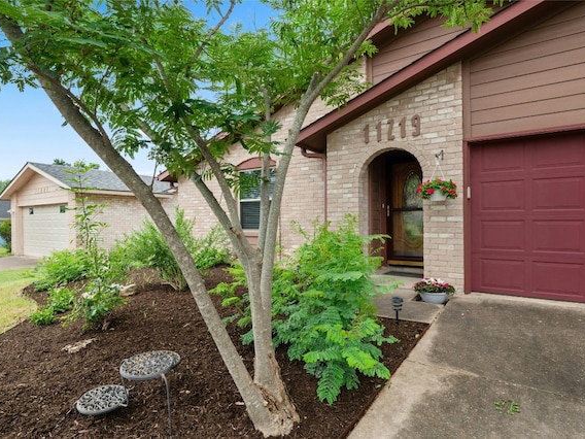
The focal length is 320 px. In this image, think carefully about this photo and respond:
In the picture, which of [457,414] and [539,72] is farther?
[539,72]

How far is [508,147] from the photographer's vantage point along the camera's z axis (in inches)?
185

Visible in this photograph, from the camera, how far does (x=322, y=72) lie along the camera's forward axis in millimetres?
2481

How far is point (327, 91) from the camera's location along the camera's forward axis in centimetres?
294

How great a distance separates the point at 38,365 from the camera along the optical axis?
283 cm

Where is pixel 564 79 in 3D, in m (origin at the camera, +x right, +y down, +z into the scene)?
(3.57, -1.83, 4.30)

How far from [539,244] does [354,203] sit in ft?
8.76

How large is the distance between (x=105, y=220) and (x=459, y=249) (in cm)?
1236

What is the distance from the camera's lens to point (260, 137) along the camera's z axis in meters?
2.02

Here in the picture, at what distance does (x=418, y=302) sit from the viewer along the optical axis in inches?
180

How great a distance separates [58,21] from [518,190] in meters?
5.34

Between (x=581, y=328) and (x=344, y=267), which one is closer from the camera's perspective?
(x=344, y=267)

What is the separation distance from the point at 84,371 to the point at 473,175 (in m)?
5.38

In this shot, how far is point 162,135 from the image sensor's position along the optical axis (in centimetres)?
203

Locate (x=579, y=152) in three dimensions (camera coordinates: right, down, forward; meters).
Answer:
(3.76, -0.88, 4.31)

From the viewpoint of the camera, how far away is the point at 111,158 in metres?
1.70

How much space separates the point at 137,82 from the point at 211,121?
46cm

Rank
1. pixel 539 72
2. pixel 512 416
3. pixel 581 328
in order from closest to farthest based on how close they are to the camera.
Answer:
pixel 512 416 → pixel 581 328 → pixel 539 72

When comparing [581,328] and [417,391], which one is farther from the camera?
[581,328]

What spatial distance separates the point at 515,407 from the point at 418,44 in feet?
21.0

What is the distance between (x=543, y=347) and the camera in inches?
124

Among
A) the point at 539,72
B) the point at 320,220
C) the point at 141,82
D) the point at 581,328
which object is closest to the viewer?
the point at 141,82

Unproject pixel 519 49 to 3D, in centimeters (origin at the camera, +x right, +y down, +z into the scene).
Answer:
(316, -237, 456)
